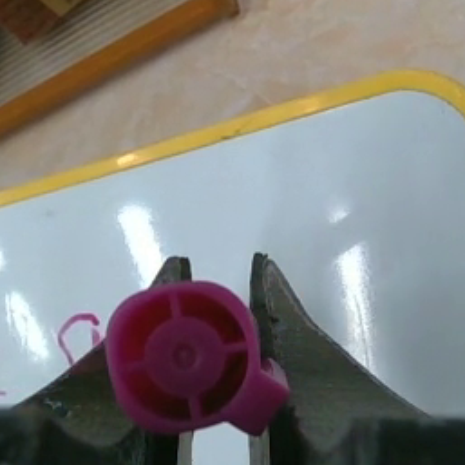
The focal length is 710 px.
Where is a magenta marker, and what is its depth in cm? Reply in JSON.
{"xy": [187, 362], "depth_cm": 7.6}
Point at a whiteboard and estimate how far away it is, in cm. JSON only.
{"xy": [391, 228], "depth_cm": 19.9}
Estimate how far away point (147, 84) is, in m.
0.527
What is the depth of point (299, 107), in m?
0.205
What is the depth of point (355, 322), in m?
0.206
